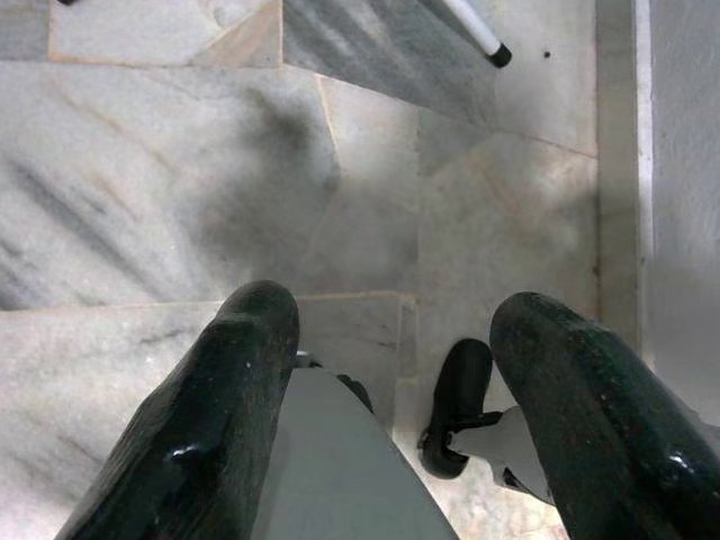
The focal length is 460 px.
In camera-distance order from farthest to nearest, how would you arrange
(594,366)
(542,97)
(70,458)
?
(542,97)
(70,458)
(594,366)

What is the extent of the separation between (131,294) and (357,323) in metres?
0.293

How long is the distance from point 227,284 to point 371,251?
19.8 centimetres

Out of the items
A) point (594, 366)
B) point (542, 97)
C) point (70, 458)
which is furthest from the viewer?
point (542, 97)

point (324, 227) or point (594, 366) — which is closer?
point (594, 366)

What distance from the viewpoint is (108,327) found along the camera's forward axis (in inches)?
22.47

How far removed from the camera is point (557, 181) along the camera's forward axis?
2.312 feet

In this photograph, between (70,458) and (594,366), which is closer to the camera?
(594,366)

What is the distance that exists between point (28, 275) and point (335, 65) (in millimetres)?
485

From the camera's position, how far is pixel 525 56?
70.7cm

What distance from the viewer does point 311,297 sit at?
2.020 feet

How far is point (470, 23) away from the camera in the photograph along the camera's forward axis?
636mm

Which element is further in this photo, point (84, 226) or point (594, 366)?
point (84, 226)

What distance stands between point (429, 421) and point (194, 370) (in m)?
0.621

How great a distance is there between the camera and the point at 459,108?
681 millimetres

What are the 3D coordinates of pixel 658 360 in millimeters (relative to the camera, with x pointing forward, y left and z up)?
(598, -385, -122)

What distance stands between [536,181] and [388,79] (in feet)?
0.883

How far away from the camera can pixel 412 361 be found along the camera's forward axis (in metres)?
0.641

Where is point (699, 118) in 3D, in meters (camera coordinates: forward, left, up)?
(0.557, -0.407, 0.182)

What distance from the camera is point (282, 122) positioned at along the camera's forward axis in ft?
2.085

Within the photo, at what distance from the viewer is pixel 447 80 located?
0.680 meters

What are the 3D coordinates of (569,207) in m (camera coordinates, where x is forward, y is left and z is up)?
(0.705, -0.315, 0.093)

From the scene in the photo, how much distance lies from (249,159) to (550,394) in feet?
1.925
